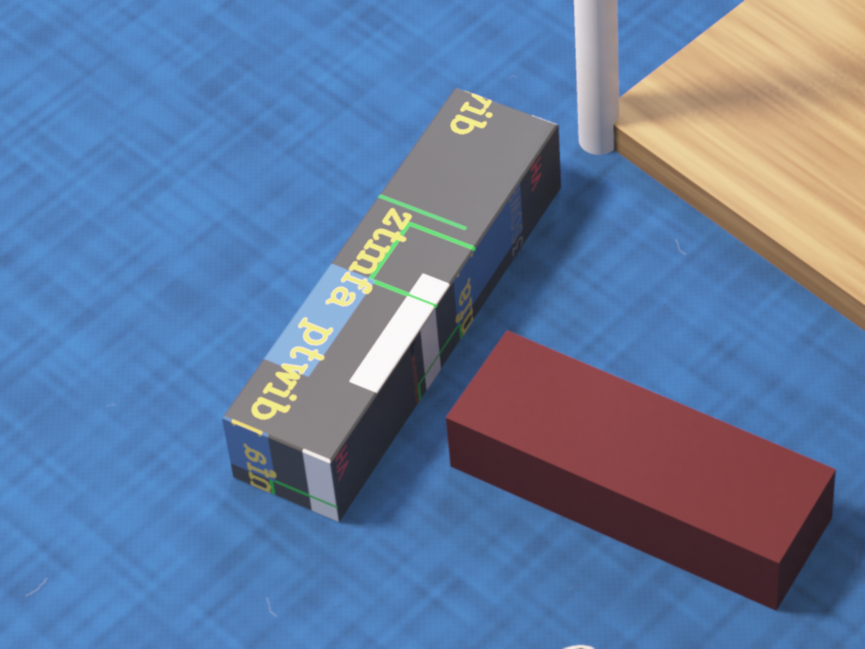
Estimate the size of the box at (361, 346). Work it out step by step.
Actual span ≈ 18.0 cm
Edges: (266, 490), (519, 111)
Span in pixels = √((519 − 266)² + (490 − 111)²) = 456 px
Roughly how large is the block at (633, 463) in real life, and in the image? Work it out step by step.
Actual span ≈ 13.7 cm
Edges: (465, 389), (815, 544)
Span in pixels = √((815 − 465)² + (544 − 389)²) = 383 px
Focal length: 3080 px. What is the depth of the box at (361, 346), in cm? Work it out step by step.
Depth = focal length × actual span / span in pixels = 3080 × 18.0 / 456 = 121.6 cm
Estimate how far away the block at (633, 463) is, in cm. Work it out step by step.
Depth = focal length × actual span / span in pixels = 3080 × 13.7 / 383 = 110.2 cm
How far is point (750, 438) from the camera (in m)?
1.091
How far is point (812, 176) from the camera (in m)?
1.184
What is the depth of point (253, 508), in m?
1.122
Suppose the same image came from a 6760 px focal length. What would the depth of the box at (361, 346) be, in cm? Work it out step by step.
Depth = focal length × actual span / span in pixels = 6760 × 18.0 / 456 = 266.8 cm
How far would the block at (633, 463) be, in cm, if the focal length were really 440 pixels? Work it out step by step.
Depth = focal length × actual span / span in pixels = 440 × 13.7 / 383 = 15.7 cm
